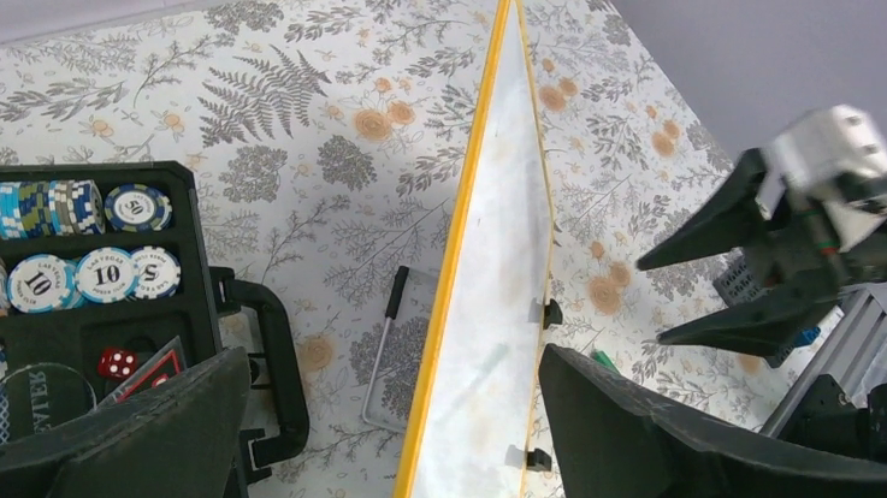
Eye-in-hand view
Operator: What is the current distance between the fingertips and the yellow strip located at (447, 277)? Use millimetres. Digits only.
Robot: 88
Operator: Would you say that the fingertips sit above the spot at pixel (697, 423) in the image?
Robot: yes
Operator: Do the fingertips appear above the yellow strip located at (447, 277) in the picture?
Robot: no
